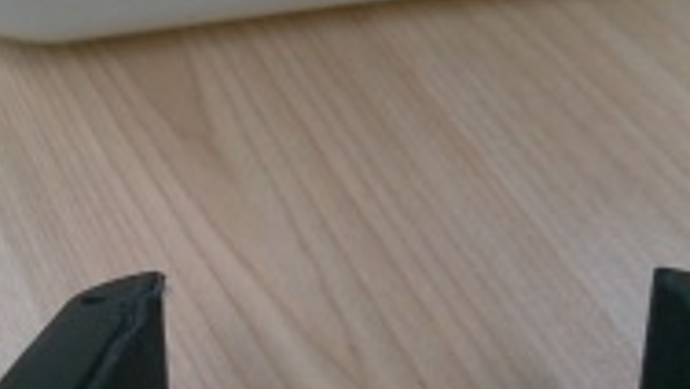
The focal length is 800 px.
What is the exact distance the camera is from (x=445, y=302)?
132 mm

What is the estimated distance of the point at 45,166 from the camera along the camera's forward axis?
15.2 cm

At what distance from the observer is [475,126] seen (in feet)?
0.489

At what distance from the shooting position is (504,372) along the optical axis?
4.92 inches

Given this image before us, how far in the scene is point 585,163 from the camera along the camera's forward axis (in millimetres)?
143

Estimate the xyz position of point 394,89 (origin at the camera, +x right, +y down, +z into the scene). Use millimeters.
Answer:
(9, -20, 155)

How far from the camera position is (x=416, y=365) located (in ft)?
0.415

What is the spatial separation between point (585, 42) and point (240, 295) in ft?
0.268

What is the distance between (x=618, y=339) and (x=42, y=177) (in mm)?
107

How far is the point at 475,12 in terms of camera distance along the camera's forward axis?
16.2cm

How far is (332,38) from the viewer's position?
162 millimetres

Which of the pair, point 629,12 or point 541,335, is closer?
point 541,335

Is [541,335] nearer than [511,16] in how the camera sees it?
Yes

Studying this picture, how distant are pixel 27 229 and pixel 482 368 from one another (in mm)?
85

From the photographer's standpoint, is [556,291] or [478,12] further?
[478,12]

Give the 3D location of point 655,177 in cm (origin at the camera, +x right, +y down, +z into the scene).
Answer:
(5.4, -0.3, 14.0)

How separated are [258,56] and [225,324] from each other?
5.7cm

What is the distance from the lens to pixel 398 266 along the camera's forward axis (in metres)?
0.136

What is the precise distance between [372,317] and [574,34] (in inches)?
2.76

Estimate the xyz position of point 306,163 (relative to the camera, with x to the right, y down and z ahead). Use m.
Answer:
(-0.007, -0.005, 0.148)

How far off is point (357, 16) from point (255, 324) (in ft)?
0.223
